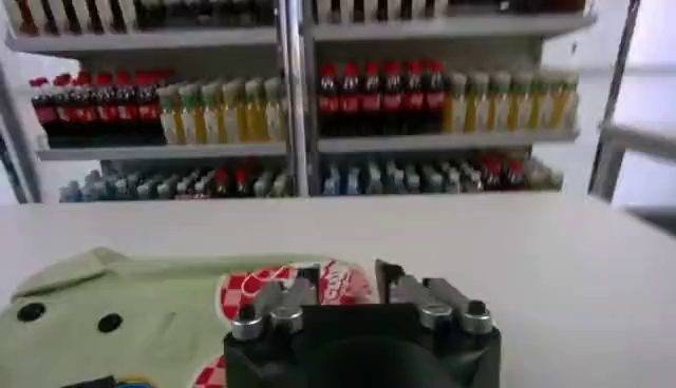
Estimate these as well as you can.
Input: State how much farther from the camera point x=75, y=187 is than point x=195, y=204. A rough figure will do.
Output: 32 inches, approximately.
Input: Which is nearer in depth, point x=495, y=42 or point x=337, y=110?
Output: Point x=337, y=110.
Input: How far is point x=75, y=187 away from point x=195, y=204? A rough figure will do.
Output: About 45 inches apart.
